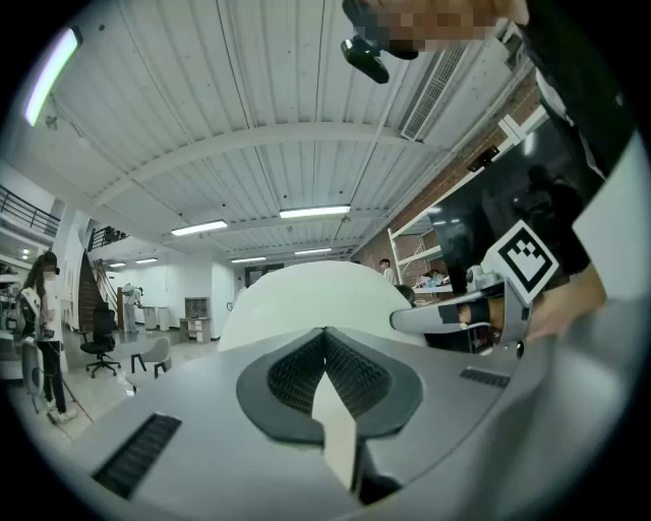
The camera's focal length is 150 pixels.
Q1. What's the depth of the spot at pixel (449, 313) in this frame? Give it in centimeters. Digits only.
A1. 11.8

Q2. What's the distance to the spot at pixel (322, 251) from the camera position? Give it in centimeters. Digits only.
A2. 527.9

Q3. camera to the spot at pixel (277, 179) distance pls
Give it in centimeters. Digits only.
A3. 216.4

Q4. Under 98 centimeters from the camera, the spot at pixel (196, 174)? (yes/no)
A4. no

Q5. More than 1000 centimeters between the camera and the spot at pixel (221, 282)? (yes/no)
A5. no

